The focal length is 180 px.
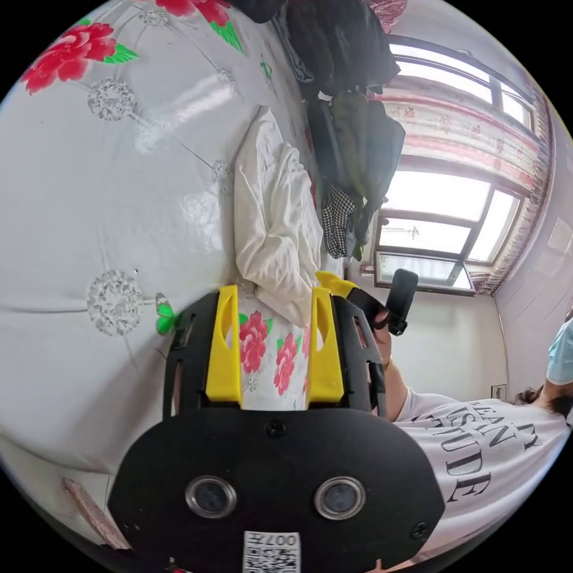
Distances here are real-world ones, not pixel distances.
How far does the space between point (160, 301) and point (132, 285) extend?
22 mm

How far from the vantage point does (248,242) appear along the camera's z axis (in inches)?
6.38

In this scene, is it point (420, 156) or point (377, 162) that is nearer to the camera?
point (377, 162)

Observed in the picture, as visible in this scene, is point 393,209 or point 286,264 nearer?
point 286,264

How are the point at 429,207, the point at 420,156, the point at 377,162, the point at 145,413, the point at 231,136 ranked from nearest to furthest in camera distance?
the point at 145,413 < the point at 231,136 < the point at 377,162 < the point at 420,156 < the point at 429,207

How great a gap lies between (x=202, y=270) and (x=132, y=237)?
0.061 meters

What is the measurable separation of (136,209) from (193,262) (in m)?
0.055

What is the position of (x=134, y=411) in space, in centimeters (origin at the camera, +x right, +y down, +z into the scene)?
(-8.8, 7.3, 6.8)

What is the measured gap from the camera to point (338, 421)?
48mm

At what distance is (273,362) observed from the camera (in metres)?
0.275

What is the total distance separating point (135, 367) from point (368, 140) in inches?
25.04

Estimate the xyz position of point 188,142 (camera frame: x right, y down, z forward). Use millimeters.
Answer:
(-71, -106, 98)

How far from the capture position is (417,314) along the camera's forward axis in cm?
196.5

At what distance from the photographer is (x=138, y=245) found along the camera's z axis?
0.259 ft

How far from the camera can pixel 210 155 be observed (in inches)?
4.77

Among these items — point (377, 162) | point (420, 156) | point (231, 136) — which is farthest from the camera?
point (420, 156)

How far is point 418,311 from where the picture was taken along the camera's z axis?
1980 mm

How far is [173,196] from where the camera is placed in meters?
0.098

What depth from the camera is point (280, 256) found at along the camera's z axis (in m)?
0.183

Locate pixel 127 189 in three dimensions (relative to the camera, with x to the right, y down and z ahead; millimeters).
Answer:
(-84, -52, 67)

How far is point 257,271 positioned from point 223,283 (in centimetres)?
3.3

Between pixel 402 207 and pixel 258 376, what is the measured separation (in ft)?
7.448

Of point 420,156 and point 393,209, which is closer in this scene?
point 420,156
